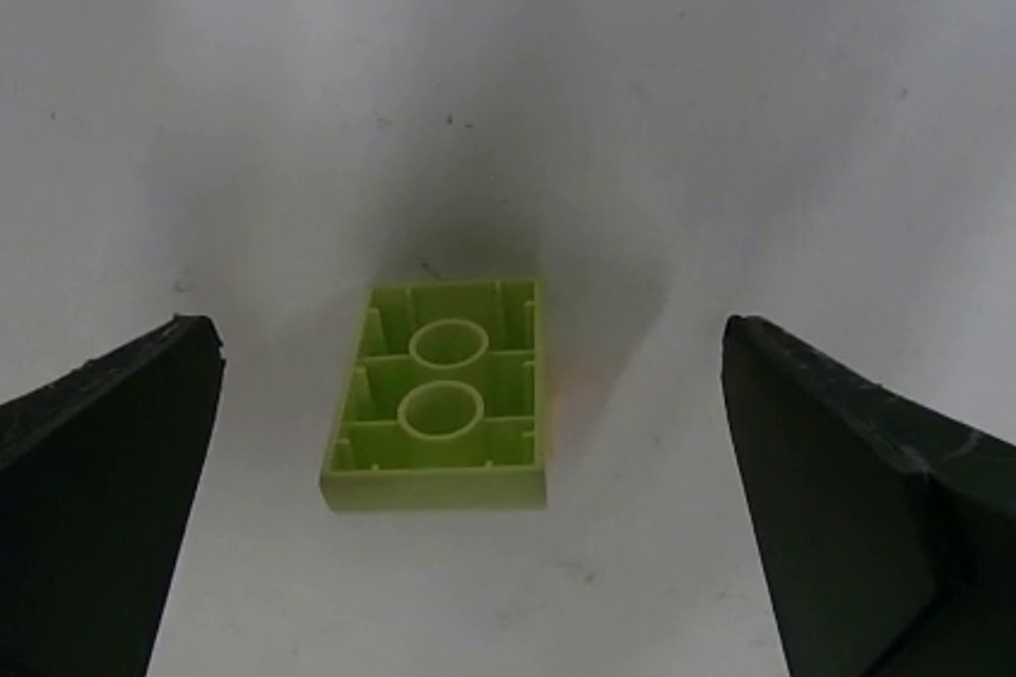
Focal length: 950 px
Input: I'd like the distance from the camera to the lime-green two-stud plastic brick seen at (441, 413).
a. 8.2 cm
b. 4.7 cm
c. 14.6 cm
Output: c
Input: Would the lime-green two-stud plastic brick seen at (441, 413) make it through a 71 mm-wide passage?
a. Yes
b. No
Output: a
